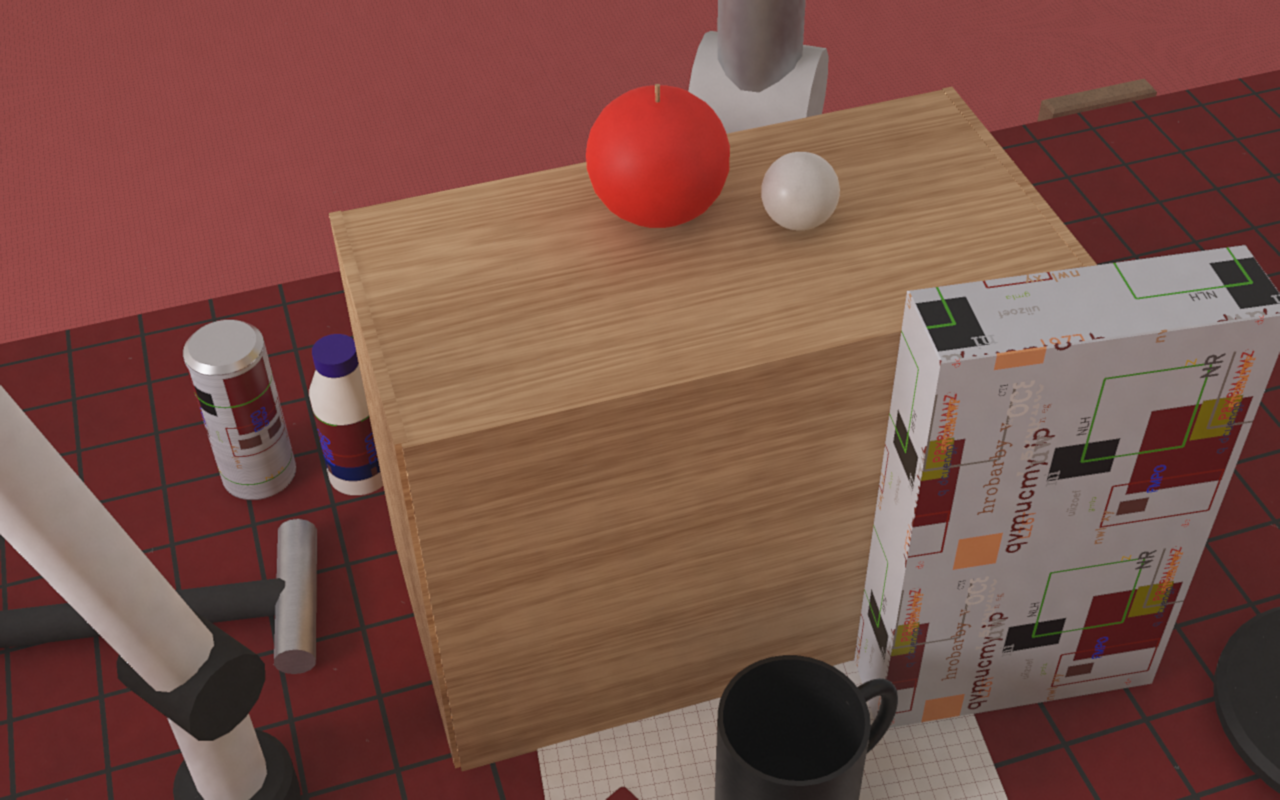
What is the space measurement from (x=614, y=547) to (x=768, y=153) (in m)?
0.250

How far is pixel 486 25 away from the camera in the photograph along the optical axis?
3216mm

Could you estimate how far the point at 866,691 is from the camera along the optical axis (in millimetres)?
882

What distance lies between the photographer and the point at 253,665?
83.5 cm

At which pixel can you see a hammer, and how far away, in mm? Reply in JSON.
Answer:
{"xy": [215, 605], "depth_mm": 1021}

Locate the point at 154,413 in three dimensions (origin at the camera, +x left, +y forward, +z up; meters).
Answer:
(0.369, 1.178, -0.010)

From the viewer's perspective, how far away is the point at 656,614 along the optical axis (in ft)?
2.971

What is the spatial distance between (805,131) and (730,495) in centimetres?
23.0

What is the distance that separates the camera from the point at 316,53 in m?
3.152

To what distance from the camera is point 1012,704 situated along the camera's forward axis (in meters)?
0.978

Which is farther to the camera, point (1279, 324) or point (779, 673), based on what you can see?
point (779, 673)

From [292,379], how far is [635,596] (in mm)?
432

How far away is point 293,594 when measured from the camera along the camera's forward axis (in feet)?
3.351

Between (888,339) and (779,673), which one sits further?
(779,673)

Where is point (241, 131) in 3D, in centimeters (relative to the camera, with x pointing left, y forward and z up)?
(76.4, 296.6, 51.4)

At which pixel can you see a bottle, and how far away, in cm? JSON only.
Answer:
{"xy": [343, 417], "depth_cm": 105.9}

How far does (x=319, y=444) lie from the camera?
3.781ft

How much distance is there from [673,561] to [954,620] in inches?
6.68

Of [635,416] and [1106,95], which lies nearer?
[635,416]
